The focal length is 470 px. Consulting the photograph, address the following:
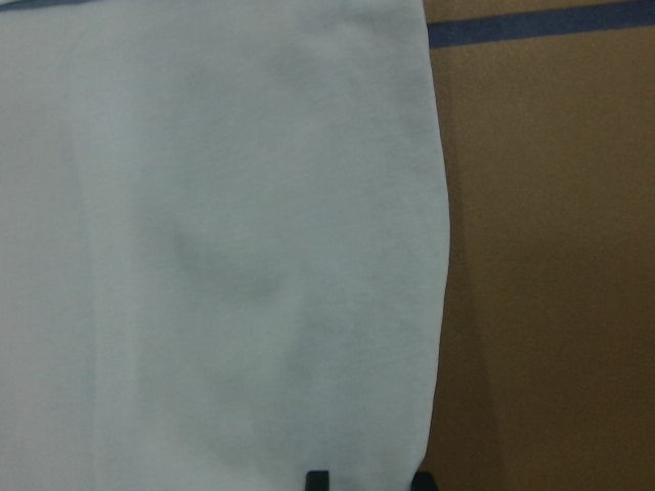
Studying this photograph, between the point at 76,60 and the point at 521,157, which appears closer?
the point at 521,157

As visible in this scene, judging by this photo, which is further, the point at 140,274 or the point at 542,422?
the point at 140,274

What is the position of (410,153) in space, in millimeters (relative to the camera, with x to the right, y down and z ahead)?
(31, -34, 177)

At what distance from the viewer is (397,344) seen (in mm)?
170

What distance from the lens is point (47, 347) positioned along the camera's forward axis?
194 mm

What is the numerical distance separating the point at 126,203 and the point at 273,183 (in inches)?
2.43

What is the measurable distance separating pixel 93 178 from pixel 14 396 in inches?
3.76

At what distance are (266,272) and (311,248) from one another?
2.0 centimetres

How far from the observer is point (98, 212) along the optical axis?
194mm

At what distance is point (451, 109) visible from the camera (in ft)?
0.578

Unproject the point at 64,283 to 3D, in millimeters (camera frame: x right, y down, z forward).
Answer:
(-109, 16, 195)

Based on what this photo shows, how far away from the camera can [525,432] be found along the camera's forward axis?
161 millimetres

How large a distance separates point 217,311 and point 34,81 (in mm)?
132

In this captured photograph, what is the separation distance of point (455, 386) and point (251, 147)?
4.62 inches

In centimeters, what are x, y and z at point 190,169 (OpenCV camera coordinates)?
(-5.5, -3.0, 19.0)

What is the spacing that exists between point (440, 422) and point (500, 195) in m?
0.083

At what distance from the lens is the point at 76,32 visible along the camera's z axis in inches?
8.07

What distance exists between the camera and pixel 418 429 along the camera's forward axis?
0.542ft

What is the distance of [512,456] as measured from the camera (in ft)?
0.528

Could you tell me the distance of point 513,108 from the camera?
0.173 m

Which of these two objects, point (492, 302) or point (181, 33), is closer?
point (492, 302)
